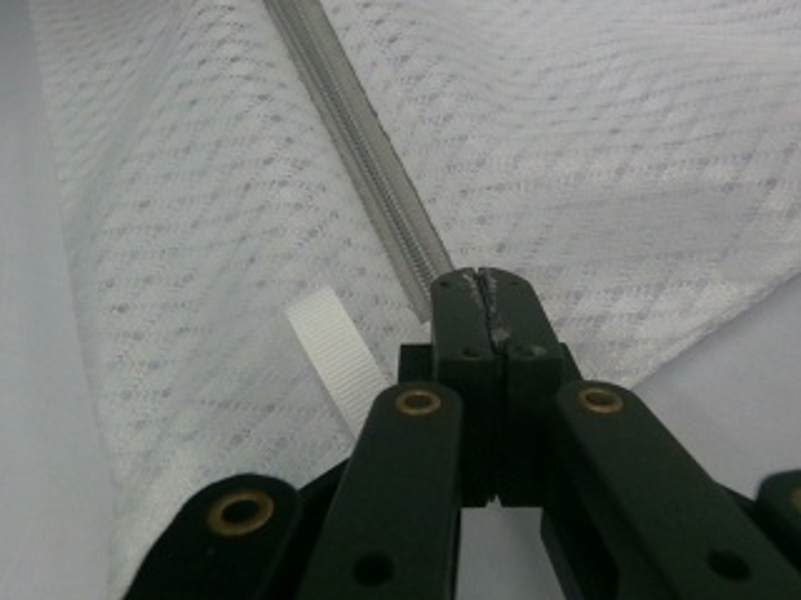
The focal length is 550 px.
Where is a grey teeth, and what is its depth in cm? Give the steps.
Location: (354, 123)
Edges: (343, 161), (388, 139)
Span in pixels = √((388 − 343)² + (161 − 139)²) = 50 px
True span ≈ 1.3 cm
Depth = focal length × true span ÷ span in pixels = 550 × 1.3 ÷ 50 = 14.3 cm
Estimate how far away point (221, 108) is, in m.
0.139
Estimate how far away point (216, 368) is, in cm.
11.6
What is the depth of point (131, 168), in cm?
14.2
